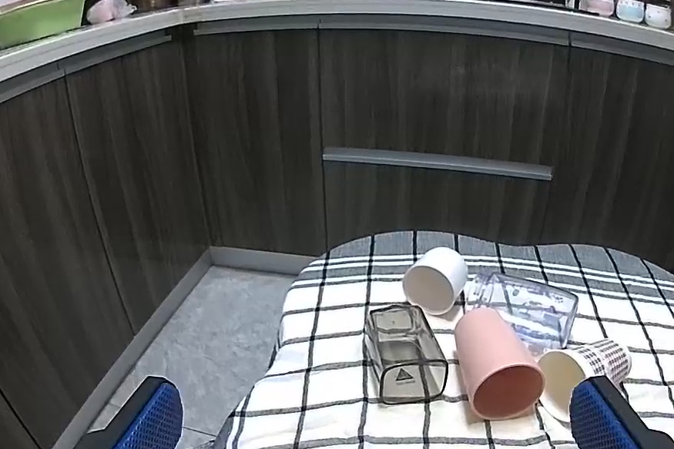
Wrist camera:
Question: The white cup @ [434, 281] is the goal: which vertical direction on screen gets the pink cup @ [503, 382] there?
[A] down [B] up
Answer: [B]

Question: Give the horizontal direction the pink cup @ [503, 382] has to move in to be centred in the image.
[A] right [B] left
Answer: [B]

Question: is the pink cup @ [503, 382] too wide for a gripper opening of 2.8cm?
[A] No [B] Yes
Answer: [B]

